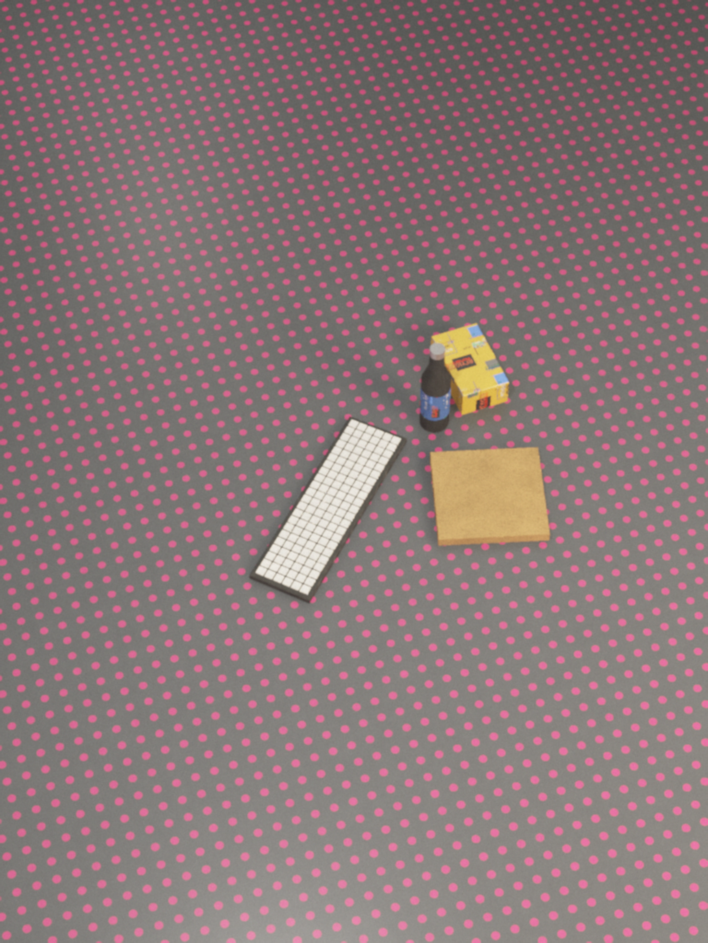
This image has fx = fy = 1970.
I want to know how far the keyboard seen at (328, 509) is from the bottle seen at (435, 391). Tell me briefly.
roughly 0.32 m
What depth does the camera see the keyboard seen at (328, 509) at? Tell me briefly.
About 3.87 m.
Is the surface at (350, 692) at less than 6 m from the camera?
yes
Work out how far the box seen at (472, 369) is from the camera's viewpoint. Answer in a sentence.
Its depth is about 4.02 m.
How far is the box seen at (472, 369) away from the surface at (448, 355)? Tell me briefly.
0.06 m or so.
